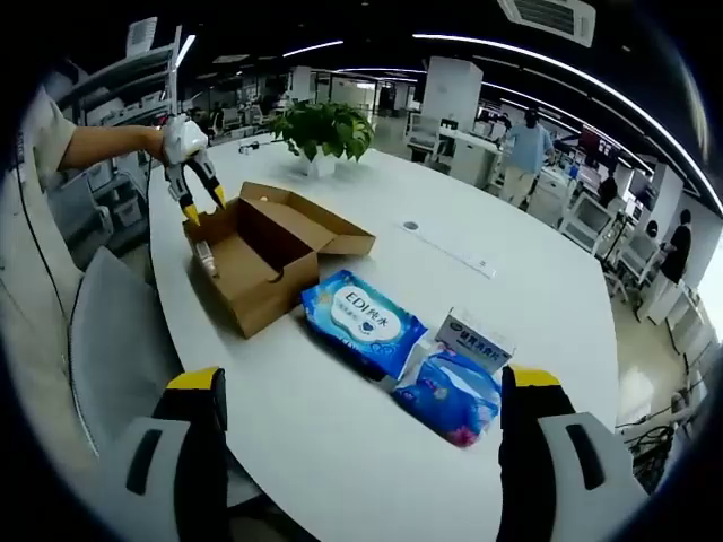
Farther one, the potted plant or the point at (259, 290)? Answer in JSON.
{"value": "potted plant"}

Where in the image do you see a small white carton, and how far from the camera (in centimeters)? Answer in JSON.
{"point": [475, 339], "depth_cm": 30.2}

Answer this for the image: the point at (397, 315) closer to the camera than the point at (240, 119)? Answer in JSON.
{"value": true}

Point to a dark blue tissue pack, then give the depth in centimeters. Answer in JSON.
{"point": [451, 395], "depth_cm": 23.0}

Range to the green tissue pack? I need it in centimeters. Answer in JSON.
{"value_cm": null}

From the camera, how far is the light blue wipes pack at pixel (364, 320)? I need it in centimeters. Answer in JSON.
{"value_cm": 33.1}

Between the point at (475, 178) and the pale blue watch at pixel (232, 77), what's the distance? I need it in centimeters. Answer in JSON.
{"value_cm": null}

